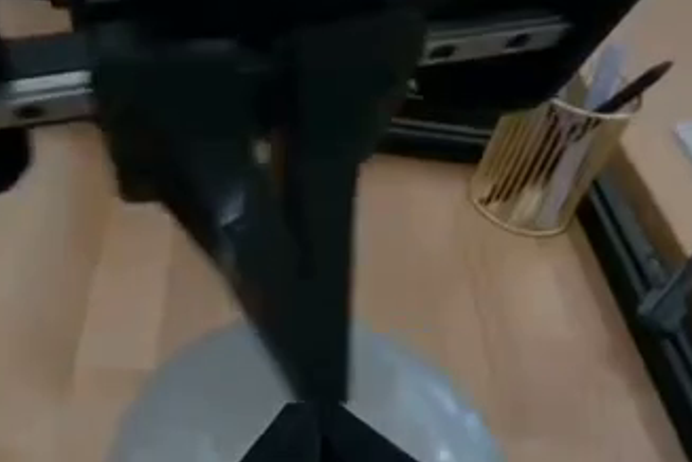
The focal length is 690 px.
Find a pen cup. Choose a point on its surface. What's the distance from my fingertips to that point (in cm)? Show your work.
Where the fingertips would meet: pixel (311, 430), depth ≈ 10.9 cm
Pen cup: pixel (555, 140), depth ≈ 45.4 cm
Forward = object depth − fingertip depth = 45.4 − 10.9 = 34.5 cm
Right of the fingertips ≈ 19.5 cm
Down from the fingertips ≈ -13.2 cm
Distance = √(forward² + right² + down²) = √(34.5² + 19.5² + (-13.2)²) = 41.8 cm
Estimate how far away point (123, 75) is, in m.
0.139
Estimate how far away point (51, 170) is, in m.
0.472
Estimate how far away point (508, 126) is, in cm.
47.5
